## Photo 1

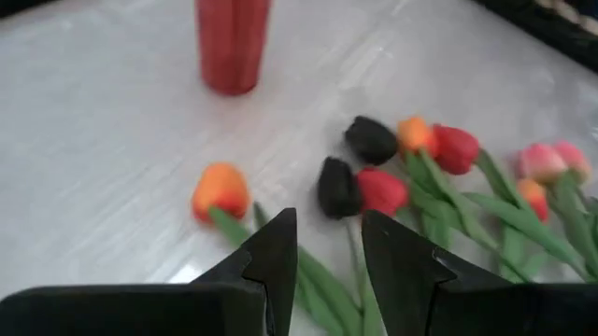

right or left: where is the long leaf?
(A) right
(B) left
A

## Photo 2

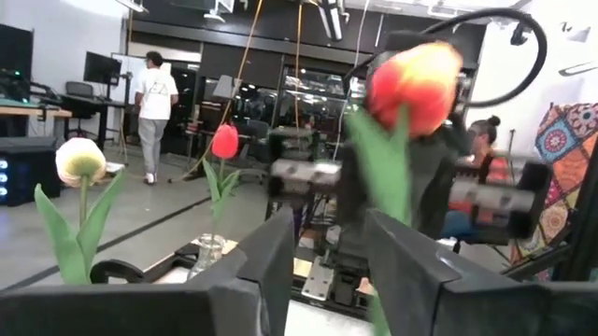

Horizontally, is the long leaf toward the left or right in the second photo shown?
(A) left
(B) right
A

